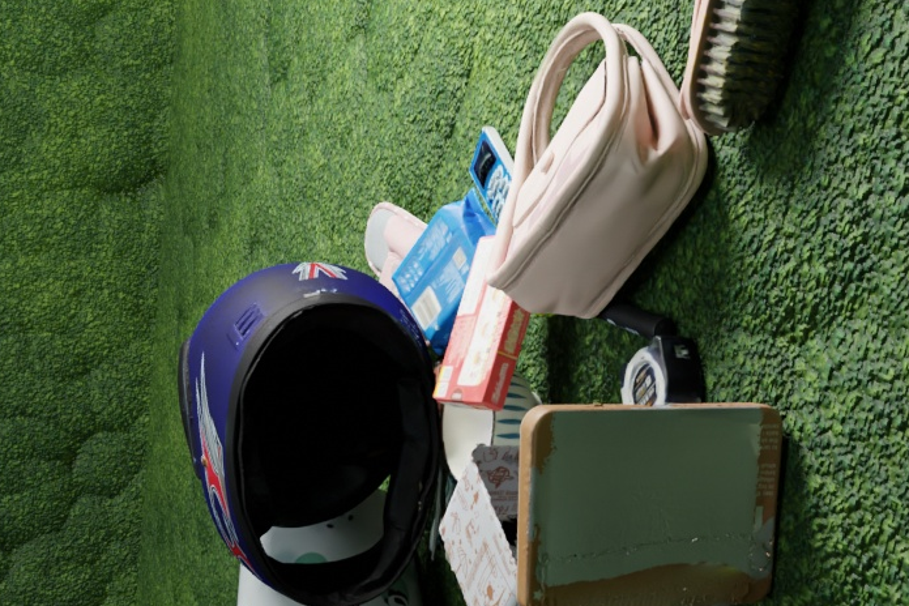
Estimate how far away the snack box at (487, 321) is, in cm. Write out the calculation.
Edges: (501, 233), (449, 404)
Real size across the line of sight ≈ 15.2 cm
Size in pixels = √((501 − 449)² + (404 − 233)²) = 179 px
Focal length ≈ 1200 px
Depth = focal length × real size ÷ size in pixels = 1200 × 15.2 ÷ 179 = 101.9 cm
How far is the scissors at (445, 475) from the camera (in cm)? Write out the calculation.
Edges: (444, 410), (428, 558)
Real size across the line of sight ≈ 15.0 cm
Size in pixels = √((444 − 428)² + (558 − 410)²) = 149 px
Depth = focal length × real size ÷ size in pixels = 1200 × 15.0 ÷ 149 = 120.8 cm
